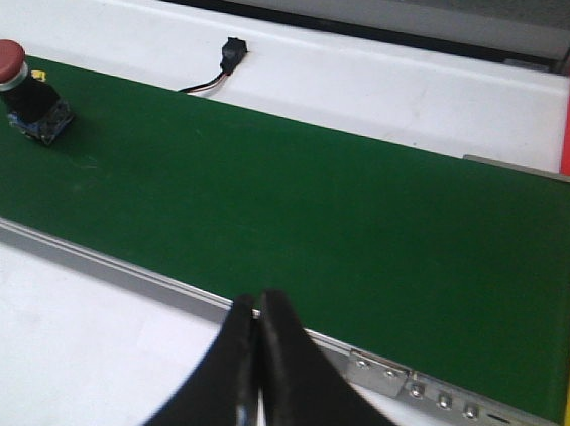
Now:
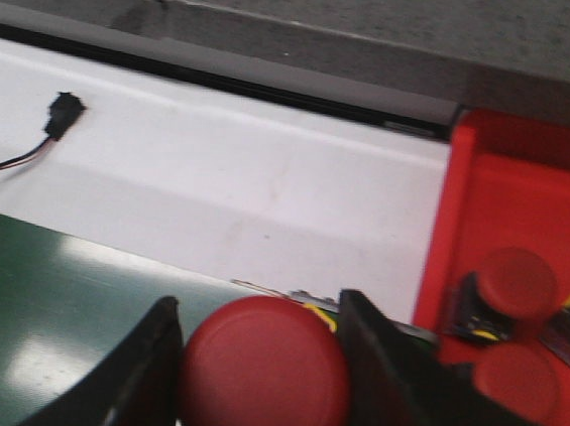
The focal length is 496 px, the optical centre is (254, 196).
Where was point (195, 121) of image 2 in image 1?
[339, 60]
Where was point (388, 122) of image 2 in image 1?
[508, 59]
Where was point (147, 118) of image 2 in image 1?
[299, 58]
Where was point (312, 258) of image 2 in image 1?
hidden
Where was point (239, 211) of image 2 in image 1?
[384, 125]
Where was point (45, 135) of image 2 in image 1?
[220, 70]
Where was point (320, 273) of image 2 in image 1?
hidden
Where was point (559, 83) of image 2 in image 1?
out of view
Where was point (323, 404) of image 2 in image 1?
moved
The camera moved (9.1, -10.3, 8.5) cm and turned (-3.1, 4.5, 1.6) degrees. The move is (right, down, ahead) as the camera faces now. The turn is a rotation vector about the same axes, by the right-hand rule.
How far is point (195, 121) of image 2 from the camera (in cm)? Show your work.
In image 1: (339, 60)
Lens distortion: small
Corrected for the turn = (339, 60) rotated by (3.1, -4.5, -1.6) degrees = (296, 30)
Parallax in x = 296 - 195 = 101 px
Pixels from centre = 296 - 254 = 42 px
Depth = (focal length · move right - pixels from centre · move ahead) / parallax = (496 · 9.1 - 42 · 8.5) / 101 = (4513.6 - 357) / 101 = 4156.6 / 101 = 41.2 cm
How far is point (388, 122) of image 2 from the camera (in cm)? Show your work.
In image 1: (508, 59)
Lens distortion: small
Corrected for the turn = (508, 59) rotated by (3.1, -4.5, -1.6) degrees = (460, 29)
Parallax in y = 29 - 122 = -93 px
Pixels from centre = 29 - 196 = -167 px
Depth = (focal length · move down - pixels from centre · move ahead) / parallax = (496 · (-10.3) - (-167) · 8.5) / (-93) = (-5108.8 - (-1419.5)) / (-93) = -3689.3 / (-93) = 39.7 cm
